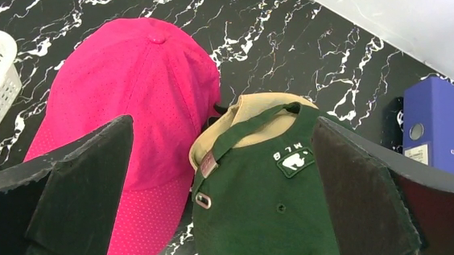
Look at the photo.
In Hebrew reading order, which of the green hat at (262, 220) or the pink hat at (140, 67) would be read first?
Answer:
the green hat
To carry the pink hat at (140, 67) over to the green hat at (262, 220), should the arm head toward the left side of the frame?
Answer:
no
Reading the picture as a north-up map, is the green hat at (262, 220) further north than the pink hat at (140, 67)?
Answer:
no
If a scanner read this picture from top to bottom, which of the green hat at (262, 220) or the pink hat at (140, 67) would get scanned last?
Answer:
the green hat
